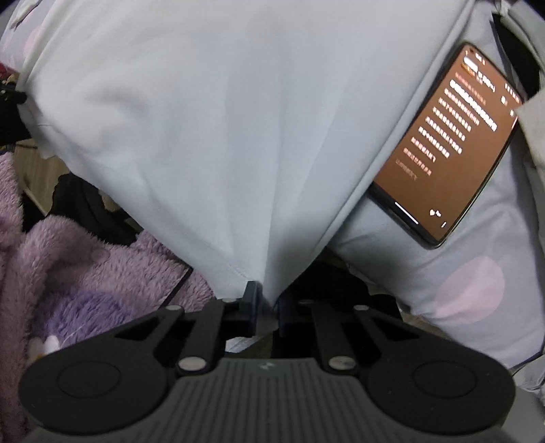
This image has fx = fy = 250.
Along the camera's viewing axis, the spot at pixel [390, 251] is 0.213 metres out.
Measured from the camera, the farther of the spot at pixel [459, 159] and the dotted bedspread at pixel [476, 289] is the dotted bedspread at pixel [476, 289].
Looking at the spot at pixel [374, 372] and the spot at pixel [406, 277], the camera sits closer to the spot at pixel [374, 372].
